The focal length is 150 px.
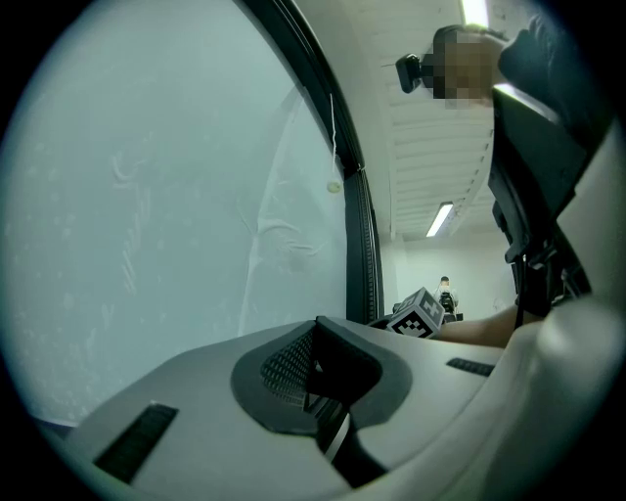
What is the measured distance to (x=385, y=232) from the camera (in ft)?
10.165

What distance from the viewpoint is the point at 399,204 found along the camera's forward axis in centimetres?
236.0

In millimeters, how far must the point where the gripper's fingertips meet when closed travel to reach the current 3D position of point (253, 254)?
95

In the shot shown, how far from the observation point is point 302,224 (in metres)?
0.251

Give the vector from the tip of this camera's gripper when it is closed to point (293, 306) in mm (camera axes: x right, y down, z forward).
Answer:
(-37, 28, 94)

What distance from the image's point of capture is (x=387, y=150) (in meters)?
1.433

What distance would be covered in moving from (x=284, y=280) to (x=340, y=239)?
0.309m

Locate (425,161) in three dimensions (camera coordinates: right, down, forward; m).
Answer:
(1.518, -1.203, 1.541)

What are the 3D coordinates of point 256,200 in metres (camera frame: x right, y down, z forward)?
(-0.066, -0.058, 0.159)

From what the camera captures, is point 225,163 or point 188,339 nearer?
point 188,339

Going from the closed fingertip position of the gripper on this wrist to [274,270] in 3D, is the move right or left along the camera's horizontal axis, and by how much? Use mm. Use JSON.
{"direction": "left", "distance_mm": 57}

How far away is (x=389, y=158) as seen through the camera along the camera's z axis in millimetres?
1524

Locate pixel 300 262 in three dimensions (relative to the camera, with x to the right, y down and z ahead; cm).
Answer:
(-2.1, 2.0, 23.4)

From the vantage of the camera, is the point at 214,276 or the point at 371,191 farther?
the point at 371,191

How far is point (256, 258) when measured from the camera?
15.3 centimetres

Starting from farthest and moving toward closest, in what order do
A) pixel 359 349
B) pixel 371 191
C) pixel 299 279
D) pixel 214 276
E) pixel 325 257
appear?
pixel 371 191 → pixel 325 257 → pixel 299 279 → pixel 214 276 → pixel 359 349

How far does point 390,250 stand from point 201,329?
11.130 feet

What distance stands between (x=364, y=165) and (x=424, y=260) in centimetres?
327.0

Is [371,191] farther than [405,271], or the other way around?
[405,271]

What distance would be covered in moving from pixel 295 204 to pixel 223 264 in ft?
0.513

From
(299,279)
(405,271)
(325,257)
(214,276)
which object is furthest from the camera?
(405,271)

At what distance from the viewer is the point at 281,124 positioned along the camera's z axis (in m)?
0.210

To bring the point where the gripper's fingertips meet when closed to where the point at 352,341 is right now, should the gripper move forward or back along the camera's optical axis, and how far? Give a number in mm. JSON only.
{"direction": "back", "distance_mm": 35}

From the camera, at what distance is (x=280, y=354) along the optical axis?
6.6cm

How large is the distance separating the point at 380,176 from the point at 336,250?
1.921 meters

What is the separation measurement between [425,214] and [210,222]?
3450 millimetres

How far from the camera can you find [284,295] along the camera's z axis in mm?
188
